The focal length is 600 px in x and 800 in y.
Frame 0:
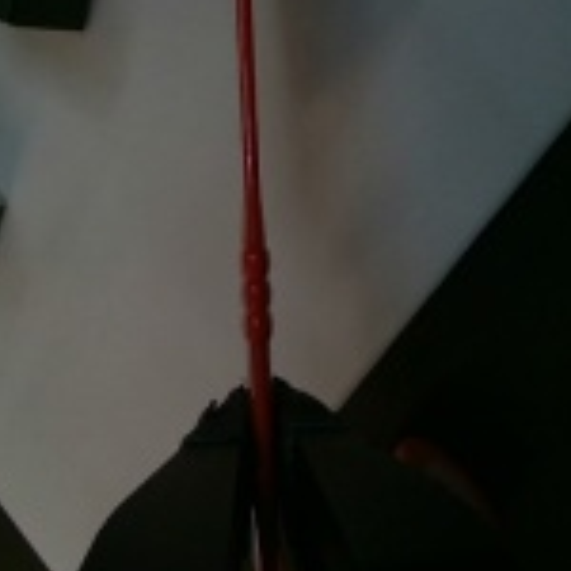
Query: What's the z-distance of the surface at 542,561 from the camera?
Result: 7.1 inches
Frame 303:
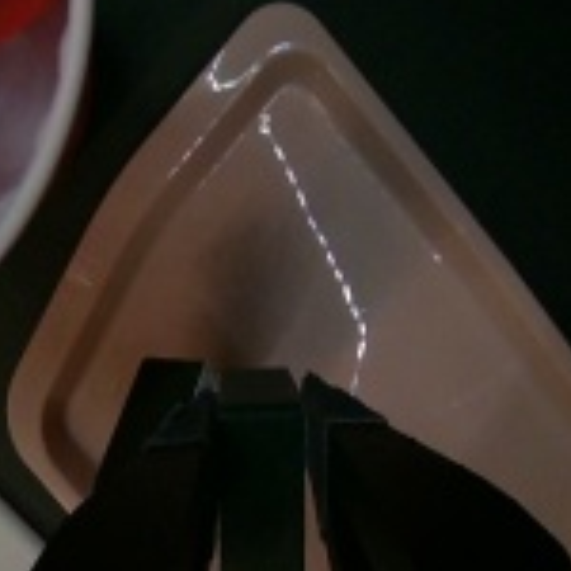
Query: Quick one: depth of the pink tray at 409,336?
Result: 8.6 inches
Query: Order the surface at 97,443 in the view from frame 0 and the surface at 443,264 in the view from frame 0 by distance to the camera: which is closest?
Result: the surface at 443,264 in the view from frame 0
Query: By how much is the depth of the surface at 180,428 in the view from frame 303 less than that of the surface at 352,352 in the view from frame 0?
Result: 2.8 inches
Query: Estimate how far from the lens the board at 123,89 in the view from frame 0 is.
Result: 7.6 inches
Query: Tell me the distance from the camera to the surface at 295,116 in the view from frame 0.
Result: 7.0 inches
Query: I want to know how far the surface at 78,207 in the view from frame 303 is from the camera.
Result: 8.0 inches
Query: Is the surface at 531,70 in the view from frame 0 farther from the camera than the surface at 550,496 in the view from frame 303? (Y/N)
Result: N
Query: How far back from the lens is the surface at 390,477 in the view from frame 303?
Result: 3.7 inches
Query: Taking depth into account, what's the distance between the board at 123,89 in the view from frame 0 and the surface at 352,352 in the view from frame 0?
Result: 3.8 inches
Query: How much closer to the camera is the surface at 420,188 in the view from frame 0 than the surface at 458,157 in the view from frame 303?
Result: 1.8 inches
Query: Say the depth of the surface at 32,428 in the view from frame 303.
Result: 7.7 inches
